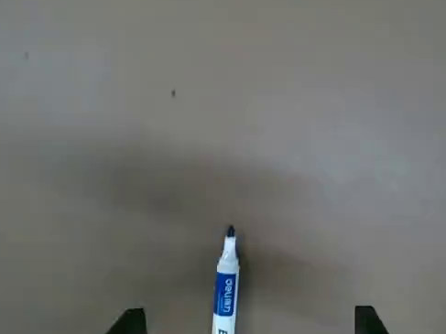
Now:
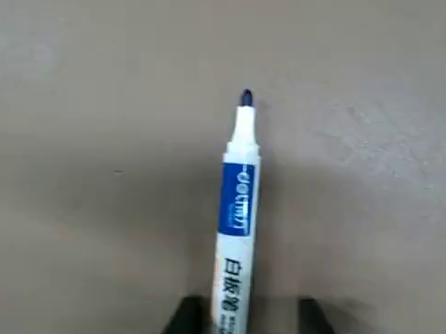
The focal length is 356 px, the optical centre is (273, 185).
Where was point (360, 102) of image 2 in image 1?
[301, 231]
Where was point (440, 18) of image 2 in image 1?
[349, 180]
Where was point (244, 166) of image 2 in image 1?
[230, 274]
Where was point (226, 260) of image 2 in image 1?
[219, 330]
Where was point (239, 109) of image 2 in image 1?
[226, 238]
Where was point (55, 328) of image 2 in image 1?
out of view
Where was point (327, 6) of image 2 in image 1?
[280, 172]
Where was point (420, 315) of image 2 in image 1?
out of view
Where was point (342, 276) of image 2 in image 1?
out of view
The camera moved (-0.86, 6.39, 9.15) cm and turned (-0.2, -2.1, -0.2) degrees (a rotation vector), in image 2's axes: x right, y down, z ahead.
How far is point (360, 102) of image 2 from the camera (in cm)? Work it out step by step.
In image 1: (301, 231)
Lens distortion: small
Corrected for the turn = (301, 231) rotated by (0.2, 2.1, 0.2) degrees = (314, 230)
Parallax in y = 230 - 102 = 128 px
Pixels from centre = 230 - 185 = 45 px
Depth = (focal length * move down - pixels from centre * move ahead) / parallax = (356 * 6.39 - 45 * 9.15) / 128 = (2274.84 - 411.75) / 128 = 1863.09 / 128 = 14.6 cm
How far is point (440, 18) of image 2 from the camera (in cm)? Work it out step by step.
In image 1: (349, 180)
Lens distortion: small
Corrected for the turn = (349, 180) rotated by (0.2, 2.1, 0.2) degrees = (363, 179)
Parallax in y = 179 - 18 = 161 px
Pixels from centre = 179 - 185 = -6 px
Depth = (focal length * move down - pixels from centre * move ahead) / parallax = (356 * 6.39 - (-6) * 9.15) / 161 = (2274.84 - (-54.9)) / 161 = 2329.74 / 161 = 14.5 cm
